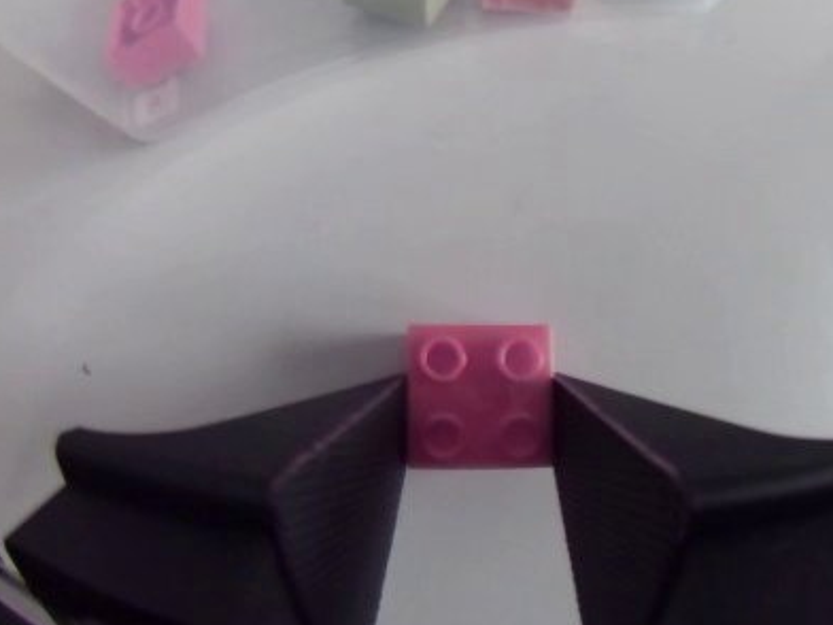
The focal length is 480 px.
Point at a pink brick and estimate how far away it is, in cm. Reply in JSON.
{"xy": [479, 364], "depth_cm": 10.4}
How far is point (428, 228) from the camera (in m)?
0.128
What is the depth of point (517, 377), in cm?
10.4
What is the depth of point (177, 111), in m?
0.132
